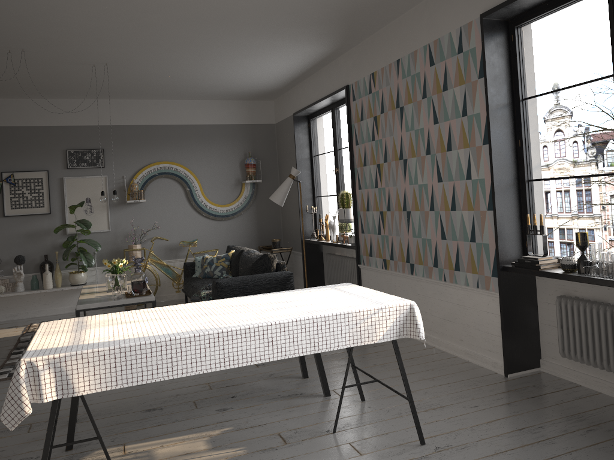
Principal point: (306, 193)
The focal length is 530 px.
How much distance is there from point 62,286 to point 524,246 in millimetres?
6042

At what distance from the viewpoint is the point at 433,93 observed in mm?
4495

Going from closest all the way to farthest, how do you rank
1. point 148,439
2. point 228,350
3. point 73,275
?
point 228,350 → point 148,439 → point 73,275

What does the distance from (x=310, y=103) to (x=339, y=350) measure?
11.7 feet

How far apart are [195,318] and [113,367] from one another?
55 cm

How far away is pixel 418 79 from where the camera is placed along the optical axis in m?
4.69

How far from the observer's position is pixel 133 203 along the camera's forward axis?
305 inches

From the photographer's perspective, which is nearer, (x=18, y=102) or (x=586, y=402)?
(x=586, y=402)

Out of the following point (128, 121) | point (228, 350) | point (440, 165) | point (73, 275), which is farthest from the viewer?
point (128, 121)

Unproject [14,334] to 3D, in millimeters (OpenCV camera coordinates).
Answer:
(-3441, 1655, 6232)

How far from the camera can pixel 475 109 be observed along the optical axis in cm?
400

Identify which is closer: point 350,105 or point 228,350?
point 228,350

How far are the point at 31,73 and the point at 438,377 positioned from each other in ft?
17.6

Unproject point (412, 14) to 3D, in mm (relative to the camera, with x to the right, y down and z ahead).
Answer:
(941, -1594, 4716)

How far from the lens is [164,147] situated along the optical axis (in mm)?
7948

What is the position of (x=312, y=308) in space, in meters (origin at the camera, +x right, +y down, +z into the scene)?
(0.03, 0.61, 2.81)

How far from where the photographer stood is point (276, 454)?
286cm

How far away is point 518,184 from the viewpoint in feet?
12.7

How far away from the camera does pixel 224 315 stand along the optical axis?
9.05ft

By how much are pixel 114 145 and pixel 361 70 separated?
13.0ft

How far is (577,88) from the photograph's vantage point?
131 feet

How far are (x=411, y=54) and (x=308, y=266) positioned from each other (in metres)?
3.80
